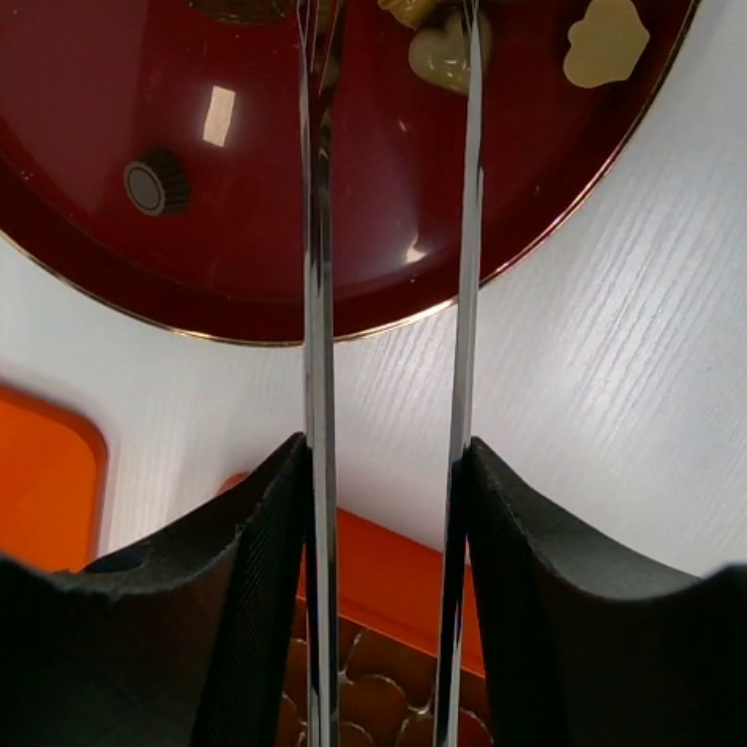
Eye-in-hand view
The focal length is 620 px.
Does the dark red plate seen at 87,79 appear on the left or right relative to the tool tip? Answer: left
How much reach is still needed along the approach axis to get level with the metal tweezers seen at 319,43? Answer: 144 mm
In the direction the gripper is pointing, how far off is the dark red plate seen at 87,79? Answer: 155 mm
